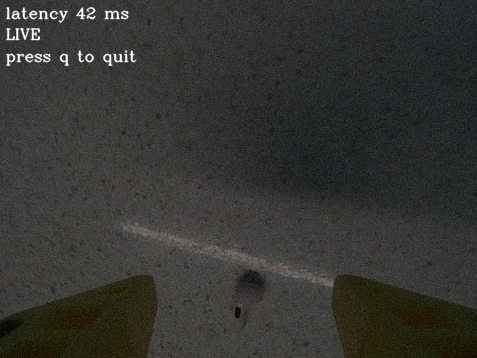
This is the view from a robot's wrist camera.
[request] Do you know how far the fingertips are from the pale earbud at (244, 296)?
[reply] 2.7 in.
